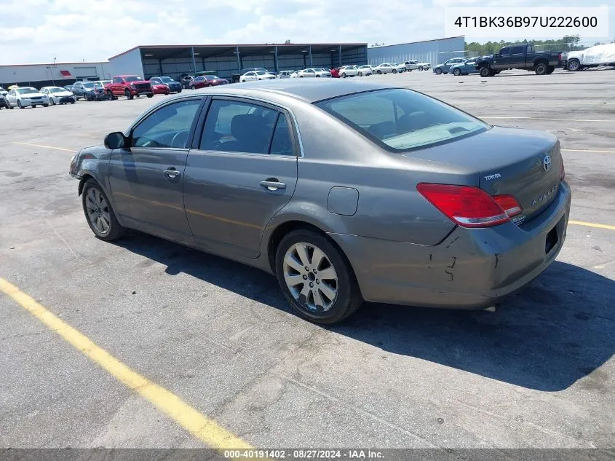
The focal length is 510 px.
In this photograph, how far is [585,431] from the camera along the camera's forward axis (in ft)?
8.18

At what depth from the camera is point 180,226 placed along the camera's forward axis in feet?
14.9

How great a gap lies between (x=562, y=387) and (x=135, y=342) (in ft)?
9.11

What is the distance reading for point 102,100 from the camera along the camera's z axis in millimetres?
45062

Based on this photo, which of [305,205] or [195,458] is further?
[305,205]

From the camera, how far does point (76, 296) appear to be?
4.52 metres

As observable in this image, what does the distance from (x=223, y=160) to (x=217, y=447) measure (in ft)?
7.24

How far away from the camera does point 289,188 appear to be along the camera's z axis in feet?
11.6

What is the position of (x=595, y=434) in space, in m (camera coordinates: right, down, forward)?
(1.39, 0.98, 2.47)

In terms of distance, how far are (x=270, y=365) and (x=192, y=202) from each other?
1.67 m

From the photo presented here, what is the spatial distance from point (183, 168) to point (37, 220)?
3.84 metres

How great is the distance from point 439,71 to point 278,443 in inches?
2264

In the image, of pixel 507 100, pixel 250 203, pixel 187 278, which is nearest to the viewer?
pixel 250 203

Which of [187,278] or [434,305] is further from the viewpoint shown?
[187,278]

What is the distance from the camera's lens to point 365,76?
6538 cm

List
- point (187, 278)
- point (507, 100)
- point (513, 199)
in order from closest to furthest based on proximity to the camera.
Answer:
point (513, 199), point (187, 278), point (507, 100)

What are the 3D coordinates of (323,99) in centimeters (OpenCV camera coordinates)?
(12, -97, 379)

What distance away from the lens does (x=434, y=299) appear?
311 cm

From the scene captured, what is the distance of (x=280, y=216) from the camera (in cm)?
361

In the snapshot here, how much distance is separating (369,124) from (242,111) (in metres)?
1.09

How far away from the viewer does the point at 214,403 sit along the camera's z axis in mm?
2936

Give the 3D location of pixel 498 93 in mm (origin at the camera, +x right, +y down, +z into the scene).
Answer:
(8195, -5881, 22031)

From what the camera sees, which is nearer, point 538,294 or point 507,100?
point 538,294
